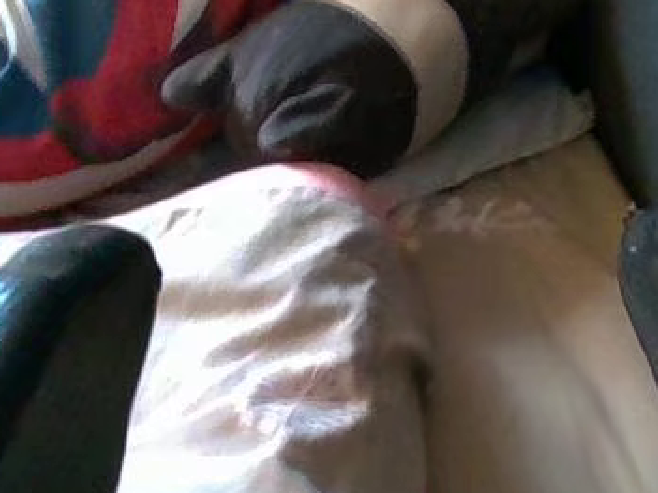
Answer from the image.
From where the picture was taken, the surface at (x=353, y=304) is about 39.3 centimetres away.
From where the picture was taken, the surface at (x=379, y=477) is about 32.6 centimetres away.
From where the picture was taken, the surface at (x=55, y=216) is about 67.8 centimetres away.
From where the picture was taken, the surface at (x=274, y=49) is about 53.8 centimetres away.
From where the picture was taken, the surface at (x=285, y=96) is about 52.1 centimetres away.
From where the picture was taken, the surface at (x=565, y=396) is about 46.0 centimetres away.
